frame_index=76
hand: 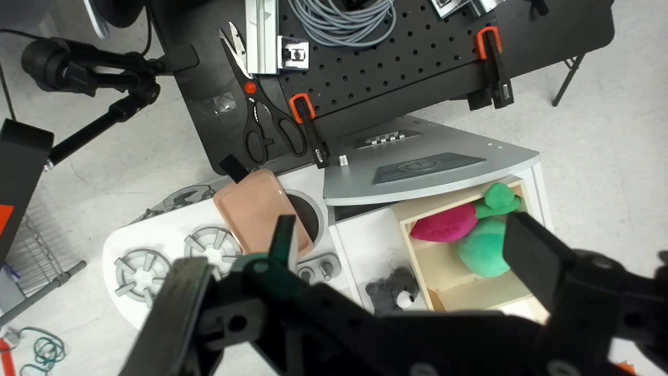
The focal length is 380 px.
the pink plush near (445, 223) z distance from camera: 40.9 cm
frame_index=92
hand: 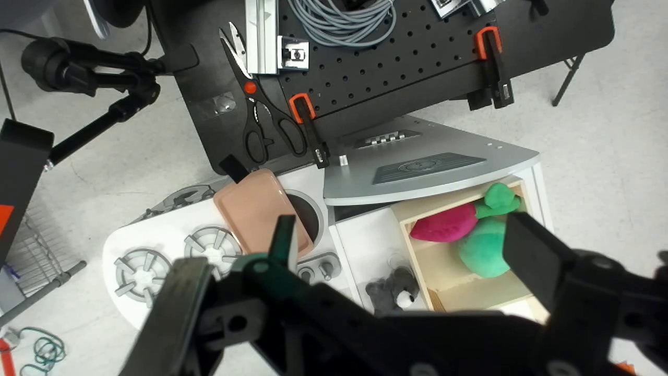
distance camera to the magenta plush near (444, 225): 40.9 cm
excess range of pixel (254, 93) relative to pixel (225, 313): 43.5 cm
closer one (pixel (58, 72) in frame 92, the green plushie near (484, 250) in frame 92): pixel (58, 72) in frame 92
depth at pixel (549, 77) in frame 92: 121.7 cm
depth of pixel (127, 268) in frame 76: 89.5 cm
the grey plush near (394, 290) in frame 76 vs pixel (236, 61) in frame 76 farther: pixel (236, 61) in frame 76
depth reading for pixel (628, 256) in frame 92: 135.4 cm
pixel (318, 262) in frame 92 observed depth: 87.5 cm
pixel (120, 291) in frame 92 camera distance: 90.5 cm
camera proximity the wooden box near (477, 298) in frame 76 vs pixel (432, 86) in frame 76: the wooden box near (477, 298) in frame 76
